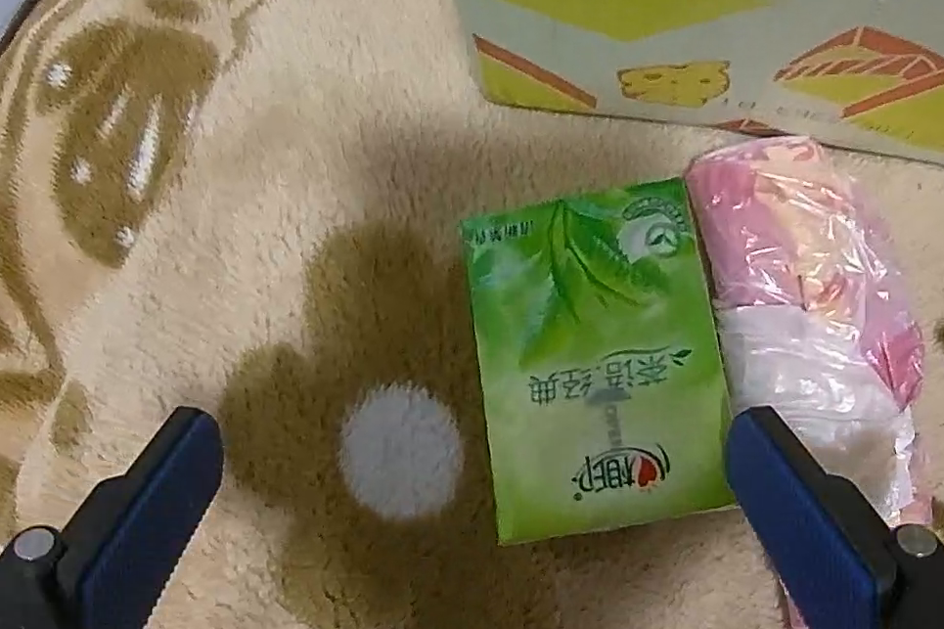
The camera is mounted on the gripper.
Operator: Quick check: width of the green tissue pack? Use centimetres. Number only.
Robot: 5.0
